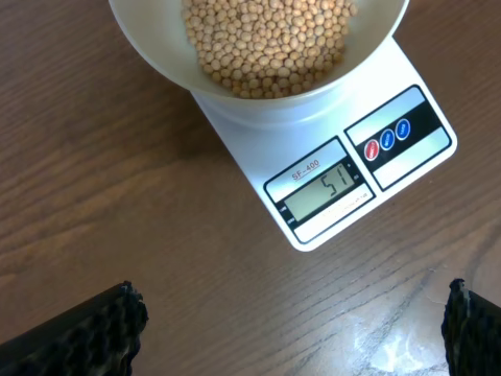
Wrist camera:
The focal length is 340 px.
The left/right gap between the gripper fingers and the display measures 27 millimetres to the right.
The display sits 253 millimetres from the camera.
